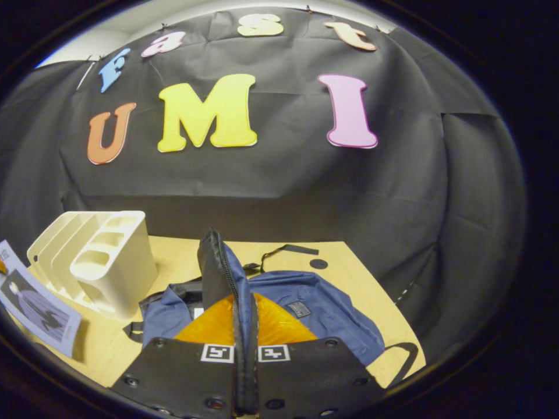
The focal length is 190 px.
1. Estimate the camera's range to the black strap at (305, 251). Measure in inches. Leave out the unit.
24.4
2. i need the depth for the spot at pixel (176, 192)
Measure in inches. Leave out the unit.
23.0
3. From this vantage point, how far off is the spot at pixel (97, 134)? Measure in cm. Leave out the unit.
49.5
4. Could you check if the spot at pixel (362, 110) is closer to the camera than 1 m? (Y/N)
Y.
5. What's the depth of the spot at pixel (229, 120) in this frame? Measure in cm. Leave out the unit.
52.7
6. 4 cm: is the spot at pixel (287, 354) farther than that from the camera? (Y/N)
Y.
